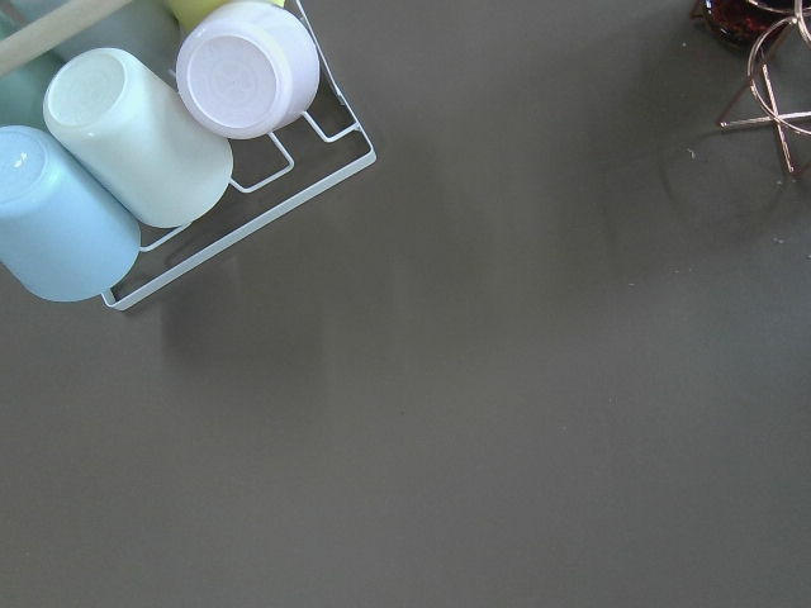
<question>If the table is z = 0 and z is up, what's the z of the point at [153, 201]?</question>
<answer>about 113 millimetres</answer>
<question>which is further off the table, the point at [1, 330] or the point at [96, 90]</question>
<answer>the point at [96, 90]</answer>
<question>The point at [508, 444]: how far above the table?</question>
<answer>about 0 millimetres</answer>
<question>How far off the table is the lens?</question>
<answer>about 406 millimetres</answer>
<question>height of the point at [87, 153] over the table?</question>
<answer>about 151 millimetres</answer>
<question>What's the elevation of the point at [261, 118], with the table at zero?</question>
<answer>about 140 millimetres</answer>
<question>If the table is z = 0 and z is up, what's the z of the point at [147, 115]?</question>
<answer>about 153 millimetres</answer>
